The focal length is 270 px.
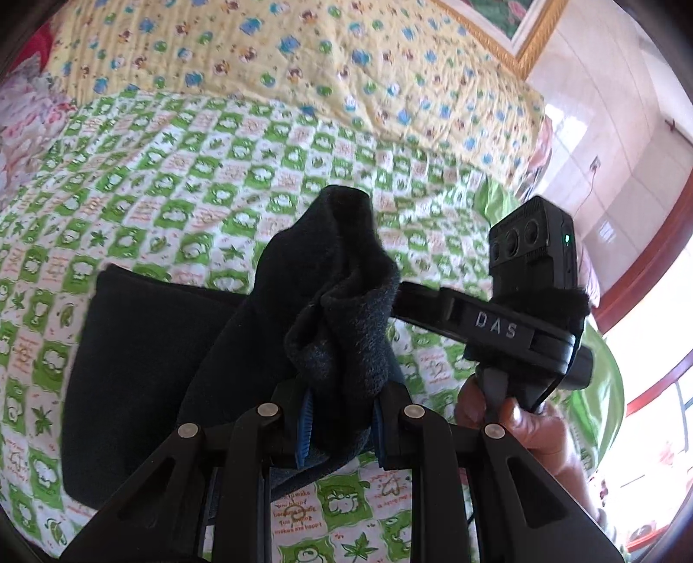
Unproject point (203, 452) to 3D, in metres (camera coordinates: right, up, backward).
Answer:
(-0.042, -0.049, -0.063)

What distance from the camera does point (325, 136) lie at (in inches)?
15.88

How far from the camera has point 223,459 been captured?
0.218 ft

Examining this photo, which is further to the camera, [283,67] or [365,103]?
[365,103]

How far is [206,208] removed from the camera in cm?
27.6

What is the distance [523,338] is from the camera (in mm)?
108

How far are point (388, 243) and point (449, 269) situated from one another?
10.5cm

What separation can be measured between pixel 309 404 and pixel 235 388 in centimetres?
5.0

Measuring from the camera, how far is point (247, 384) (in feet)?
0.39

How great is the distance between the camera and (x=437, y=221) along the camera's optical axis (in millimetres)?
440

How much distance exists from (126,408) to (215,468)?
0.399ft

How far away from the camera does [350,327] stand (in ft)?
0.29

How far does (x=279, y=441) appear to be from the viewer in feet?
0.23

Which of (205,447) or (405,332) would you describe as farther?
(405,332)

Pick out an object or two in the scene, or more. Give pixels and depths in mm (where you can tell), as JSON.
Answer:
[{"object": "yellow patterned quilt", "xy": [347, 56]}, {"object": "green checked quilt", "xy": [173, 182], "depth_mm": 271}, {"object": "dark navy pants", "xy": [143, 368]}]

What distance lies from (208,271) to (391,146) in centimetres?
42.4

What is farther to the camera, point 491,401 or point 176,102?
point 176,102

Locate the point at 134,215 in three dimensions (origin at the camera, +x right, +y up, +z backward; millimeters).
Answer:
(-233, 85, -225)
